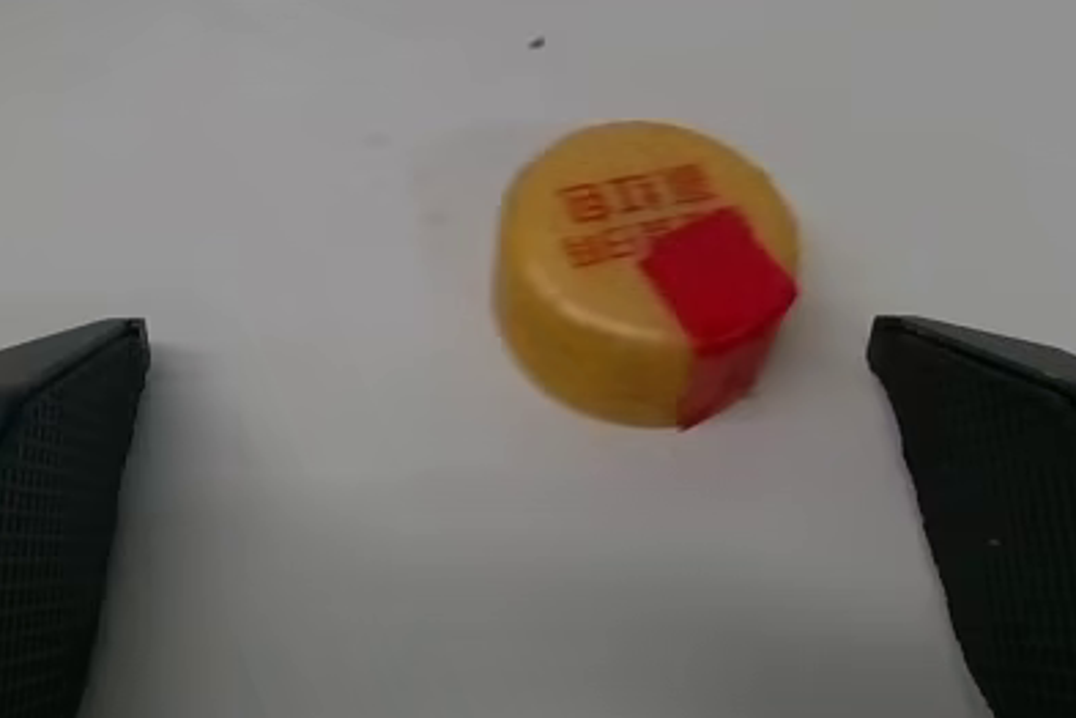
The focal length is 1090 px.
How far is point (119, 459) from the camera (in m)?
0.091
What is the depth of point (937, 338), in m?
0.090
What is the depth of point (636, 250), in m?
0.097
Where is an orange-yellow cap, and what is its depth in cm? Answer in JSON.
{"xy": [647, 242], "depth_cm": 9.7}
